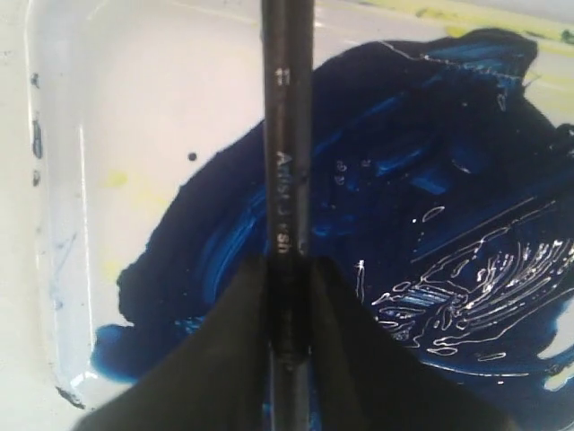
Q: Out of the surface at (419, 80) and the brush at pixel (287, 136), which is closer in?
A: The brush at pixel (287, 136)
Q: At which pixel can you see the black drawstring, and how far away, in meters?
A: Not in this picture
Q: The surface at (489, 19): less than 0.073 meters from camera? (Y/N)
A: N
